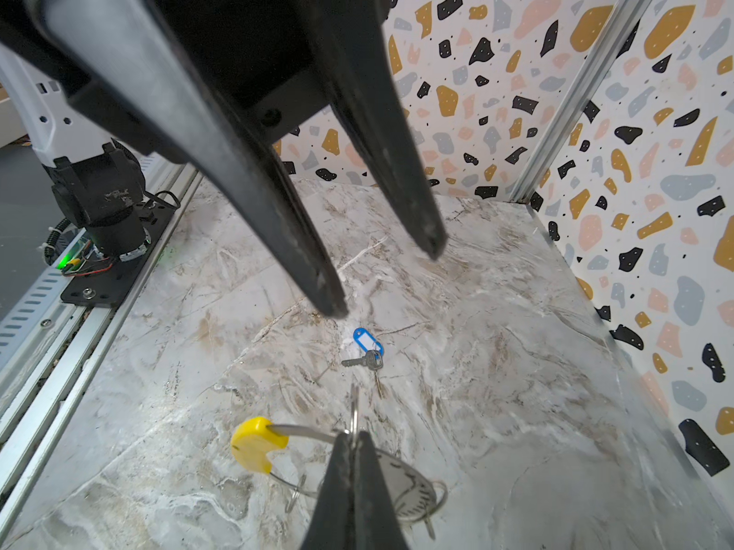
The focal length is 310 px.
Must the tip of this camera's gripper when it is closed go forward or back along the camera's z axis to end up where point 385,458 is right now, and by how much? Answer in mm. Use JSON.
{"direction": "forward", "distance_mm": 19}

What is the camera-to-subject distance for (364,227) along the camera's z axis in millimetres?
585

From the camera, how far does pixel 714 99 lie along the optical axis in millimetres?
433

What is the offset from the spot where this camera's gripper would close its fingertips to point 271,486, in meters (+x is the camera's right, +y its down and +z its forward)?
(-0.090, 0.147, 0.210)

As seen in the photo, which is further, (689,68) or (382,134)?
(689,68)

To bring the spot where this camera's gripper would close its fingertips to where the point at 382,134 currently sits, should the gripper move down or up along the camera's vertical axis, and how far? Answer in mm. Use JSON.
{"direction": "up", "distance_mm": 77}

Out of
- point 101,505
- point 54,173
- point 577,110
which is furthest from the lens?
point 577,110

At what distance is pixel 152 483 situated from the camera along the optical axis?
0.287m

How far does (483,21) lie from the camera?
0.553m

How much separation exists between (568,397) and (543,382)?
0.033m

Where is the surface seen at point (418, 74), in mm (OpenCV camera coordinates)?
(100, -369, 607)

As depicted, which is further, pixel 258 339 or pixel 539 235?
pixel 539 235

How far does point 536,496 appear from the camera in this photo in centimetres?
34.6

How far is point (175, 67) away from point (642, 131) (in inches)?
27.27

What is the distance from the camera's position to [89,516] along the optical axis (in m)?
0.265

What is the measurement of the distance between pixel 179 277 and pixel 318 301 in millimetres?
456

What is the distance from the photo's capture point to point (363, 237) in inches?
22.31

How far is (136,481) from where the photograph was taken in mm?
286

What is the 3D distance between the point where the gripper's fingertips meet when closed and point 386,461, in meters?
0.027

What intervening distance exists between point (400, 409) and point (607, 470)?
0.252 m

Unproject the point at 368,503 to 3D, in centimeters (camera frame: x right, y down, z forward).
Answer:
(0.0, 4.6, 6.7)

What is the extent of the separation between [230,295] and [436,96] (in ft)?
1.770

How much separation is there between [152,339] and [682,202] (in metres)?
0.742

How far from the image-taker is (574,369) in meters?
0.463

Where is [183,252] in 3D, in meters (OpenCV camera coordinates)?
(-0.290, -0.034, 0.472)

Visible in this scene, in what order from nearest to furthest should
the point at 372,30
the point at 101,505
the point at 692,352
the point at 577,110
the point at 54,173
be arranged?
the point at 372,30, the point at 101,505, the point at 54,173, the point at 692,352, the point at 577,110
